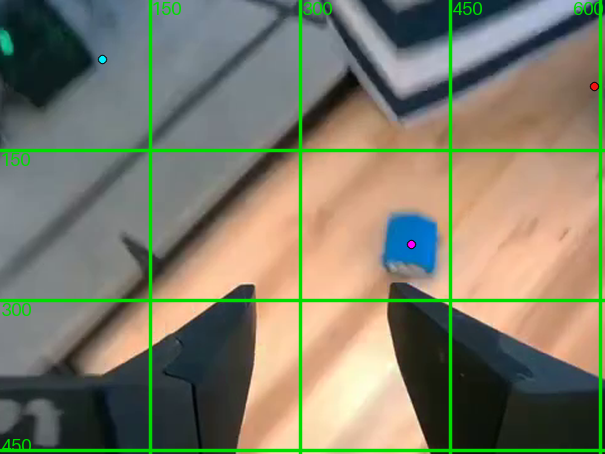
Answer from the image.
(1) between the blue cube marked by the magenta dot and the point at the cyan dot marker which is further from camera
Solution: The point at the cyan dot marker is the more distant one.
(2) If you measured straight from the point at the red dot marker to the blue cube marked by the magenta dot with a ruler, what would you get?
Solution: About 29.2 cm apart.
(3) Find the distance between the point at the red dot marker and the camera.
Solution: Maybe 46.6 cm.
